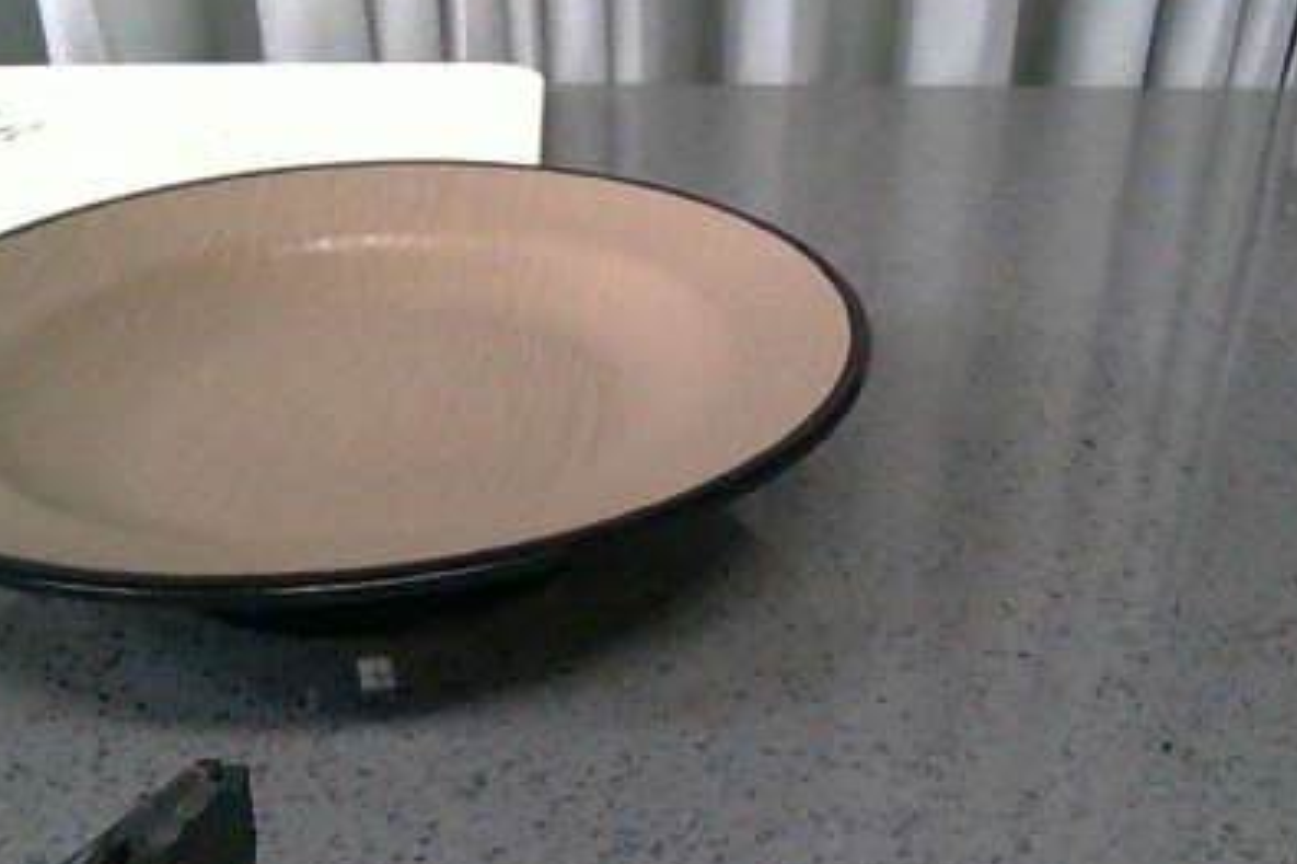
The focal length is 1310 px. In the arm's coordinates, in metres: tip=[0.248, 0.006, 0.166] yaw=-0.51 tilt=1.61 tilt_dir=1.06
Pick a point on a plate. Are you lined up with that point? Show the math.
Plate: pixel (333, 379)
Spot straight below the gripper: below the image
Error right in the image ≈ -0.089 m
Error up in the image ≈ 0.224 m
Image right, in the arm's axes = (cos(yaw), sin(yaw)) = (cos(-0.51), sin(-0.51)) = (0.873, -0.488)
Image up, in the arm's axes = (-sin(yaw), cos(yaw)) = (0.488, 0.873)
Move = error right · image right + error up · image up = -0.089 · (0.873, -0.488) + 0.224 · (0.488, 0.873) = (0.032, 0.239) m
Goal = tip + move = (0.248, 0.006) + (0.032, 0.239) = (0.280, 0.245) m
Length of the move = √(0.032² + 0.239²) = 0.241 m
Lined up (within 0.02 m)? 0.241 ≥ 0.02, so no
